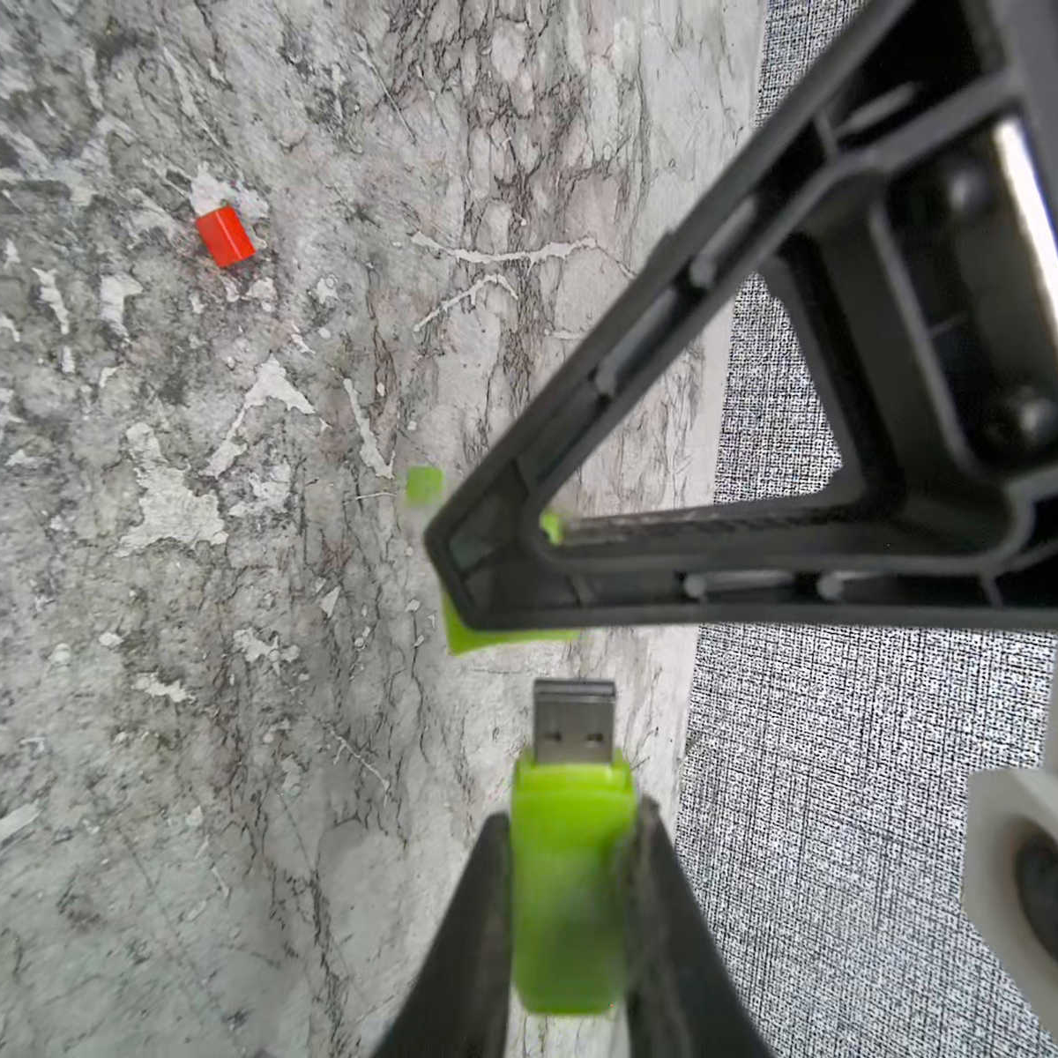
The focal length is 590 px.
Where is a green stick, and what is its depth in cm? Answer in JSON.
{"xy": [568, 915], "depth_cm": 8.4}
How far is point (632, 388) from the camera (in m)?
0.071
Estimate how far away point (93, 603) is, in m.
0.203
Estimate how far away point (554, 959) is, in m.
0.084
